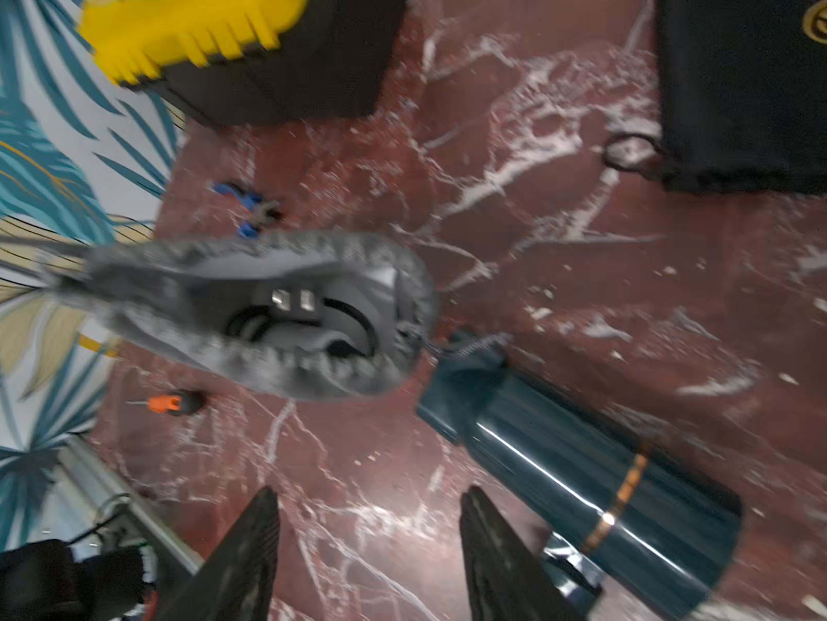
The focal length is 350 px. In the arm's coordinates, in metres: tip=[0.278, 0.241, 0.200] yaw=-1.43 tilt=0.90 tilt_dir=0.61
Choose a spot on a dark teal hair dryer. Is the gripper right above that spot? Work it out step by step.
Dark teal hair dryer: at (649, 520)
Where the gripper would land: (483, 462)
Error right in the image ≈ 0.074 m
Error up in the image ≈ -0.018 m
Image right, in the arm's axes = (cos(yaw), sin(yaw)) = (cos(-1.43), sin(-1.43)) = (0.140, -0.990)
Image up, in the arm's axes = (-sin(yaw), cos(yaw)) = (0.990, 0.140)
Move = error right × image right + error up × image up = 0.074 × (0.140, -0.990) + (-0.018) × (0.990, 0.140) = (-0.007, -0.076) m
Target = tip + move = (0.278, 0.241) + (-0.007, -0.076) = (0.271, 0.165) m
Distance to move = √((-0.007)² + (-0.076)²) = 0.076 m
Lined up (within 0.02 m)? 0.076 ≥ 0.02, so no
